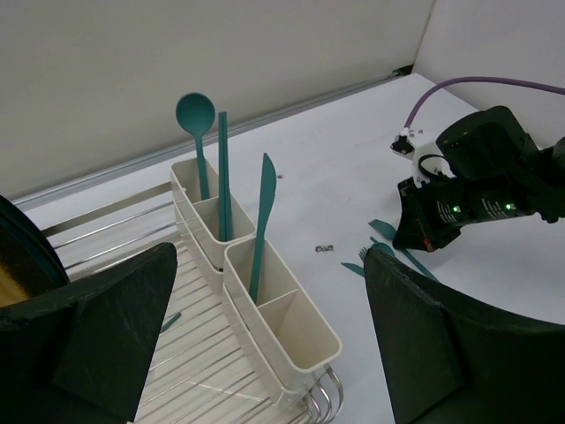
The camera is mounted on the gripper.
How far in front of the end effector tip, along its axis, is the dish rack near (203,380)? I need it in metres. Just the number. 0.021
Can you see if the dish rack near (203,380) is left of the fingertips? yes
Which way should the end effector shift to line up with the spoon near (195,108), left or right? left
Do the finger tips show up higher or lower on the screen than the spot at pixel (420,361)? higher
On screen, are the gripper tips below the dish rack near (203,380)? no
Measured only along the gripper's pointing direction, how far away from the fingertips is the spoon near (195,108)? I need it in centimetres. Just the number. 24.0
